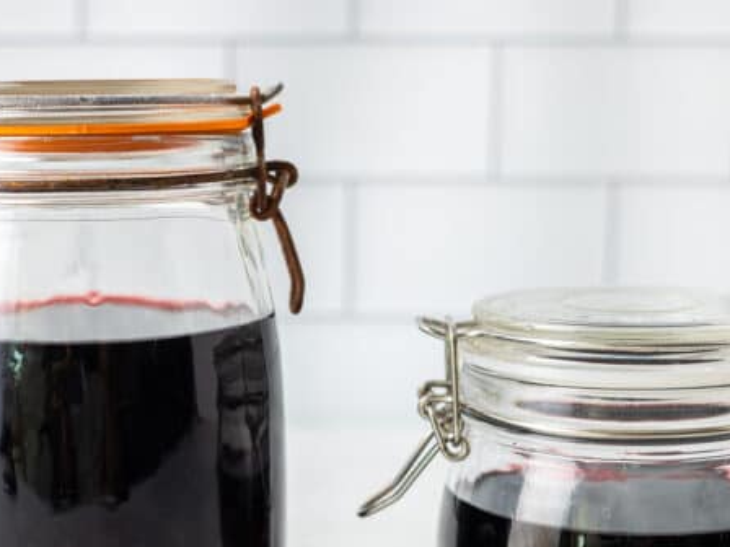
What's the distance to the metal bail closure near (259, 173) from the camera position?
Approximately 23.8 in.
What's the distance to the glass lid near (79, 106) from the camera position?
Approximately 22.4 in.
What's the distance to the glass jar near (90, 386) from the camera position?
Approximately 22.7 in.
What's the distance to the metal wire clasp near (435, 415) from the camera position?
Approximately 24.6 in.
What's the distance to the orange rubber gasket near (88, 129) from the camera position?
Approximately 22.4 in.
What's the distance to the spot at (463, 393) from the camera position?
Approximately 24.7 in.
